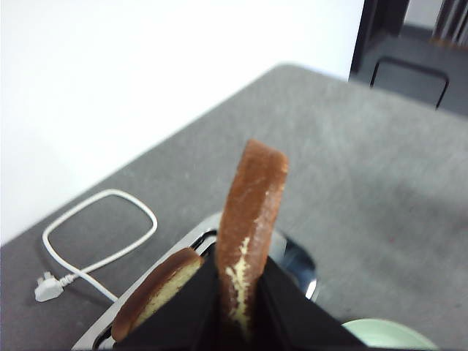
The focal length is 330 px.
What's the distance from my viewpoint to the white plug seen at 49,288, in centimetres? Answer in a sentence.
The z-distance from the camera to the white plug seen at 49,288 is 50.5 cm.

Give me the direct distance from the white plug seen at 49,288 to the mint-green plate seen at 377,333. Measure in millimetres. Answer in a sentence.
Between the white plug seen at 49,288 and the mint-green plate seen at 377,333, the distance is 485 mm.

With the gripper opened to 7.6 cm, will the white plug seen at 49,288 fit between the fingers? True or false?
True.

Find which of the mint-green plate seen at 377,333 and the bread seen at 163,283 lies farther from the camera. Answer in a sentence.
Between the mint-green plate seen at 377,333 and the bread seen at 163,283, the more distant from the lens is the mint-green plate.

